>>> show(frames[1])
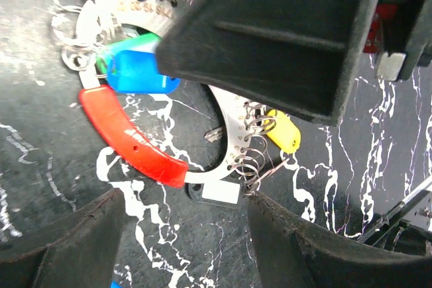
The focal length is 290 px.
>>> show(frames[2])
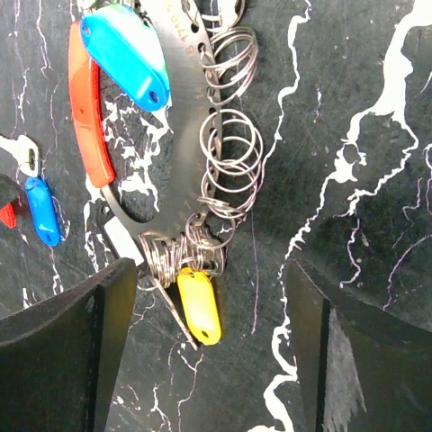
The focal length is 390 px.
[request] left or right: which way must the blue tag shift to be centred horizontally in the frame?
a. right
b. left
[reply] a
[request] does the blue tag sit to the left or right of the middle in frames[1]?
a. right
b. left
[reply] b
